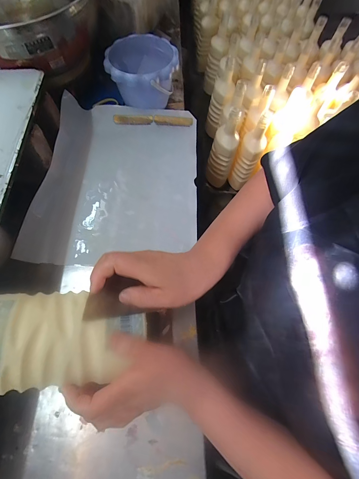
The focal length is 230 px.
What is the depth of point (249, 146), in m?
0.685
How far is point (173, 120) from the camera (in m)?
0.561
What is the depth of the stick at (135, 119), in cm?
56.6
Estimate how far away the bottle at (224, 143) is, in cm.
70.3
